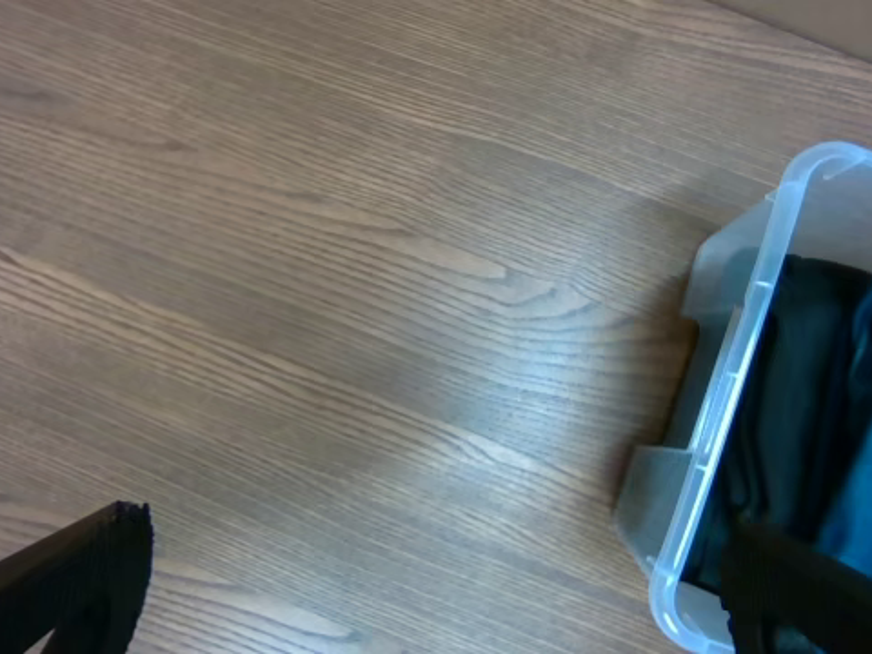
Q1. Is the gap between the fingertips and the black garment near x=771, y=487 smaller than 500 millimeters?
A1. Yes

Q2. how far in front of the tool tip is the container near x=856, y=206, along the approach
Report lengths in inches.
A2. 10.7 inches along the approach axis.

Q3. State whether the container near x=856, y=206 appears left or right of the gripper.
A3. For the container near x=856, y=206, it's right.

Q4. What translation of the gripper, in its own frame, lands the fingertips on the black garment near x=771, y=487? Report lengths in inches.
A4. Move 7.4 inches right, 5.9 inches down and 7.2 inches forward.

